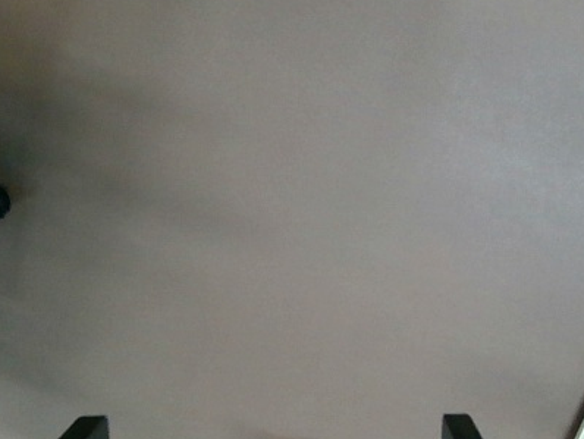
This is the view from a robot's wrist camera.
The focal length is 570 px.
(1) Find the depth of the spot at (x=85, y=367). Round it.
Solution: 0.58 m or so.
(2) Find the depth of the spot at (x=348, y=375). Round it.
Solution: 0.55 m or so.
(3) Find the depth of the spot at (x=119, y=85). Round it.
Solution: 0.53 m or so.
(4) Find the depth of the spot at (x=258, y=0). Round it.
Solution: 0.51 m or so.
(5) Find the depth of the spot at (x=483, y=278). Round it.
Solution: 0.52 m or so.
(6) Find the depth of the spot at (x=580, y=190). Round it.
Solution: 0.50 m or so.
